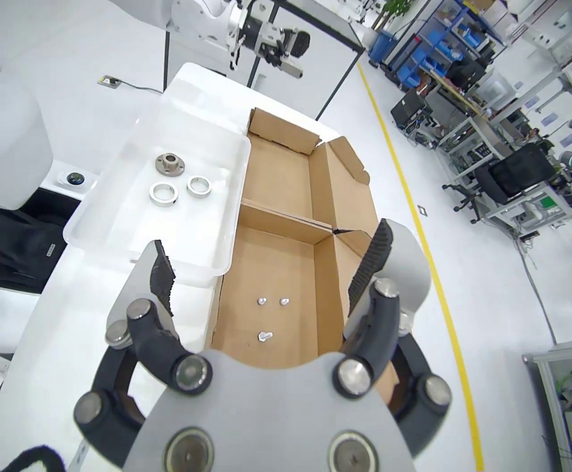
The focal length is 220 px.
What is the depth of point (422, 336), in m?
1.457
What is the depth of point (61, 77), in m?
1.241
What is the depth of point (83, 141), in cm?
108.8
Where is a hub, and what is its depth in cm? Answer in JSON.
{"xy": [169, 162], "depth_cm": 42.1}
